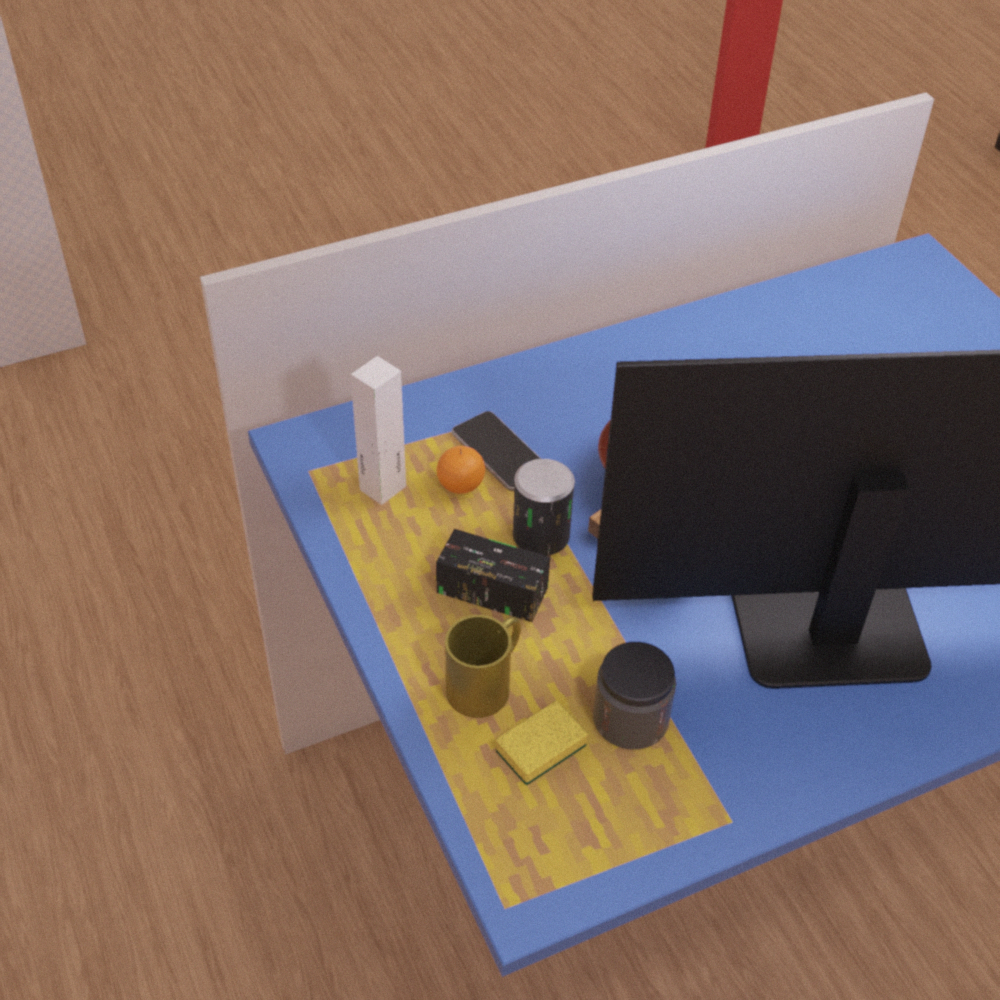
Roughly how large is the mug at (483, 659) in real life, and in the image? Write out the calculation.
Physical span ≈ 11.8 cm
Edge pixels: (483, 615), (483, 717)
Span in pixels = 717 - 615 = 102 px
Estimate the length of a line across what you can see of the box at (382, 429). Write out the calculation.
Physical span ≈ 5.9 cm
Edge pixels: (355, 432), (402, 428)
Span in pixels = √((402 - 355)² + (432 - 428)²) = 47 px
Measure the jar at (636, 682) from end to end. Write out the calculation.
Physical span ≈ 12.1 cm
Edge pixels: (627, 748), (642, 642)
Span in pixels = √((642 - 627)² + (748 - 642)²) = 107 px
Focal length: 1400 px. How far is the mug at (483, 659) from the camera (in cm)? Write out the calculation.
Distance from the camera = focal length · physical span / span in pixels = 1400 · 11.8 / 102 = 162.0 cm
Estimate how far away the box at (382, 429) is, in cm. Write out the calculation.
Distance from the camera = focal length · physical span / span in pixels = 1400 · 5.9 / 47 = 175.7 cm
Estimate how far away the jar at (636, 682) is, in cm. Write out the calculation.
Distance from the camera = focal length · physical span / span in pixels = 1400 · 12.1 / 107 = 158.3 cm
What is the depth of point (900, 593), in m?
1.736
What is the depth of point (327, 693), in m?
2.572
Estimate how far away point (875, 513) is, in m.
1.508
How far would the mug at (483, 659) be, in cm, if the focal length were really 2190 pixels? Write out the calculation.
Distance from the camera = focal length · physical span / span in pixels = 2190 · 11.8 / 102 = 253.4 cm
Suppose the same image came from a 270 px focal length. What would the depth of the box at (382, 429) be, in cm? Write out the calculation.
Distance from the camera = focal length · physical span / span in pixels = 270 · 5.9 / 47 = 33.9 cm
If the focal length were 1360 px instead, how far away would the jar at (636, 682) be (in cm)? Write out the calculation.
Distance from the camera = focal length · physical span / span in pixels = 1360 · 12.1 / 107 = 153.8 cm
